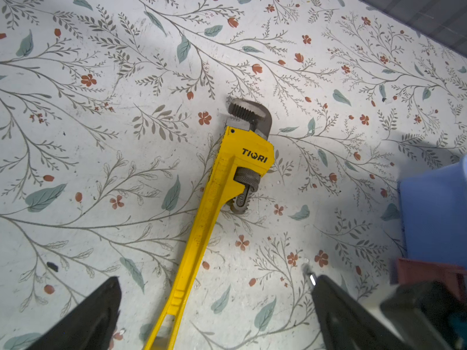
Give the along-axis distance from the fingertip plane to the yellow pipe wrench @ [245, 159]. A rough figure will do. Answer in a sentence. Along the gripper's pointing direction, the yellow pipe wrench @ [245, 159] lies ahead of the fingertips by 0.13 metres.
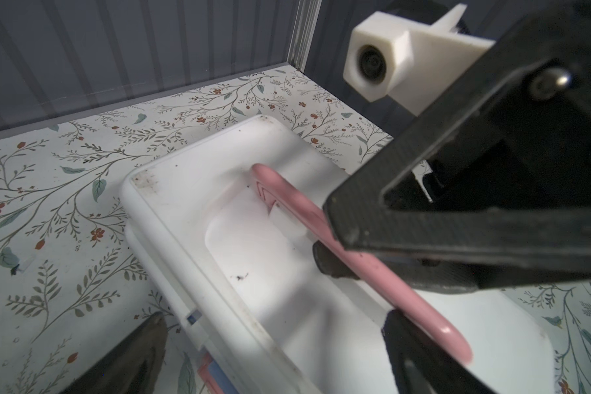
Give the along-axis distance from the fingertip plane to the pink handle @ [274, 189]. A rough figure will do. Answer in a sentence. Along the gripper's pointing direction, the pink handle @ [274, 189] lies ahead of the fingertips by 0.03 metres.
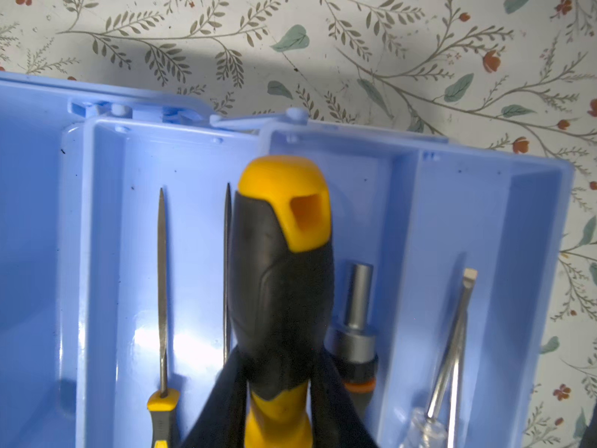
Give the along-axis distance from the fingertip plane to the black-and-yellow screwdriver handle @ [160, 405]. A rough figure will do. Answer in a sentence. Along the gripper's pointing direction, the black-and-yellow screwdriver handle @ [160, 405] lies ahead of the fingertips by 0.02 metres.
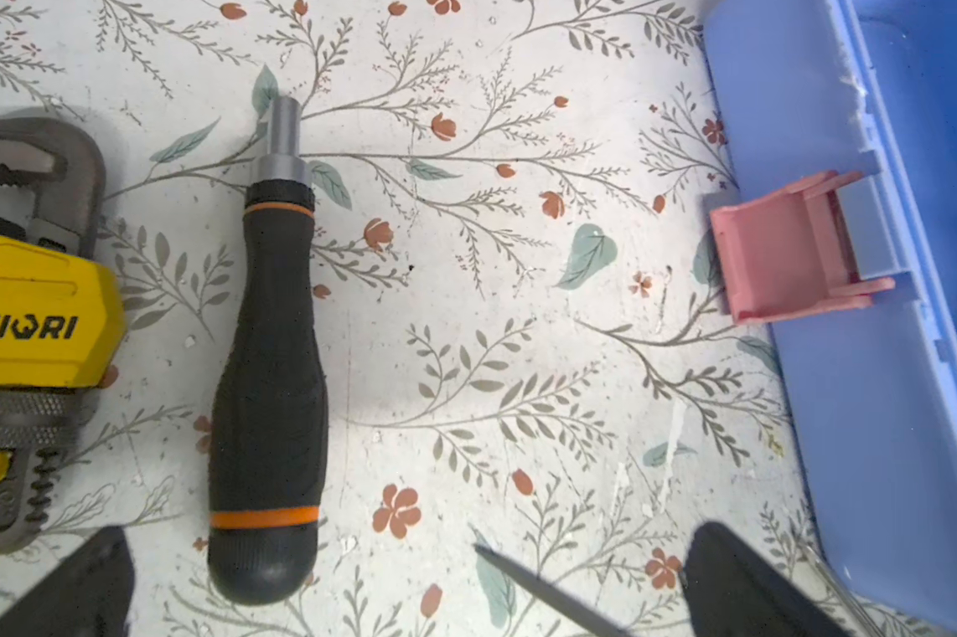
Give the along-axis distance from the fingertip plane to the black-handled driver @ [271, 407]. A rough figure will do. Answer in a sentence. Along the gripper's pointing direction, the black-handled driver @ [271, 407] lies ahead of the fingertips by 0.07 metres.
